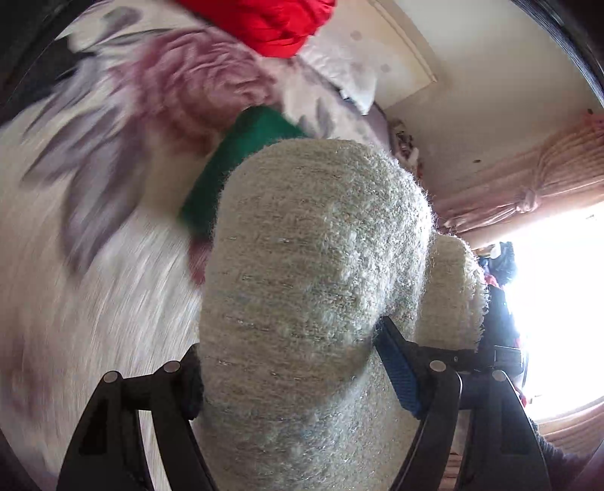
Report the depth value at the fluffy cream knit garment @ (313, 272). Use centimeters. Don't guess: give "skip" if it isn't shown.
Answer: ~8.0 centimeters.
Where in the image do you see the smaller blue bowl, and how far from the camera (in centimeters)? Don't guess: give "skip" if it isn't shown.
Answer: skip
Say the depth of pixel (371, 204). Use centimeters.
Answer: ~9.5 centimeters.
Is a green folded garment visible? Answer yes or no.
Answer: Yes.
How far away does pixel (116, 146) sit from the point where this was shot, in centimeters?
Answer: ~20.7 centimeters.
